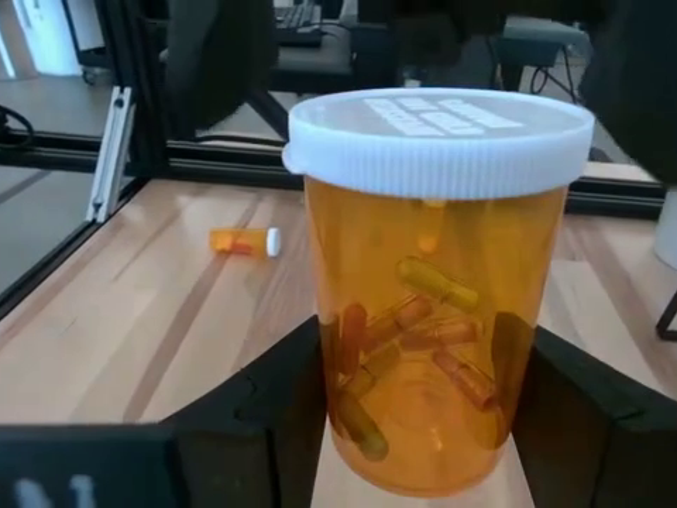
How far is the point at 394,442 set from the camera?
8.0 cm

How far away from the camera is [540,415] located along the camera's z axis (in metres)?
0.079

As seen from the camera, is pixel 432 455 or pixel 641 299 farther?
pixel 641 299

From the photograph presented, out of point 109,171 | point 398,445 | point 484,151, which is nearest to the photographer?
point 484,151

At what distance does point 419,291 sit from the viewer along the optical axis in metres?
0.068

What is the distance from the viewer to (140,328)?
36.2cm

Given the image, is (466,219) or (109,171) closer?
(466,219)

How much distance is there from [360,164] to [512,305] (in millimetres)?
33

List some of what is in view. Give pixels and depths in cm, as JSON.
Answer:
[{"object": "large orange medicine bottle", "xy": [430, 284], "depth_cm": 6.7}]

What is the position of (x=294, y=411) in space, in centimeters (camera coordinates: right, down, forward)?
(-0.7, 2.5, 7.3)

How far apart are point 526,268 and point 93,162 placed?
1.994 feet

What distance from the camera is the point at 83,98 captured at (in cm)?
317.5

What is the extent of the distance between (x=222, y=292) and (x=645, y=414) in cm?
37.0

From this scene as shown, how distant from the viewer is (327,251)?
7.4 centimetres

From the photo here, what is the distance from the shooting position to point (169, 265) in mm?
430

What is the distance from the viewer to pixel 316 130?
6.6cm

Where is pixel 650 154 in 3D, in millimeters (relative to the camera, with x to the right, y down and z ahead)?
(61, -19, 85)

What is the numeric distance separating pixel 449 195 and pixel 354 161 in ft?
0.045
